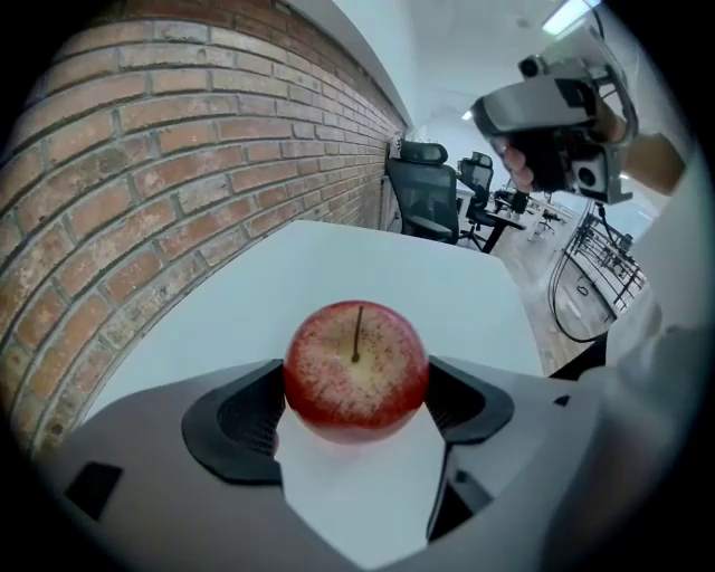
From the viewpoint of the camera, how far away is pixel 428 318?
217 millimetres

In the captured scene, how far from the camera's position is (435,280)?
0.900ft

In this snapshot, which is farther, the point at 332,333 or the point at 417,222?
the point at 417,222

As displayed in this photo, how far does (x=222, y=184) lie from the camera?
0.859 feet

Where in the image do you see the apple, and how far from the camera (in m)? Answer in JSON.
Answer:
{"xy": [356, 363], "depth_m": 0.060}

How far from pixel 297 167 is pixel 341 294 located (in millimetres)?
444

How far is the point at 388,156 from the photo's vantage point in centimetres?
128.5

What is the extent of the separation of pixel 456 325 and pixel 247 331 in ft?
0.945

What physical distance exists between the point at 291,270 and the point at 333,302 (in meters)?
0.117

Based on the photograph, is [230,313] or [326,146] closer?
[230,313]

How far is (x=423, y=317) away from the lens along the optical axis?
0.219m

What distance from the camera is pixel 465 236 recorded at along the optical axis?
1.834 meters

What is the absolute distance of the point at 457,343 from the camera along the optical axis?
0.611ft

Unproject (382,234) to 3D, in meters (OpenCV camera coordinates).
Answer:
(0.069, -0.122, 0.408)

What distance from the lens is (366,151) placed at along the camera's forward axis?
888 millimetres

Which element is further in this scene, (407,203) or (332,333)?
(407,203)

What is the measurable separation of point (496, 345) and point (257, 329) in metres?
0.325

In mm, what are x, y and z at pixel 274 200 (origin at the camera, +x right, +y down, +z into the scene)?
(-218, -223, 403)
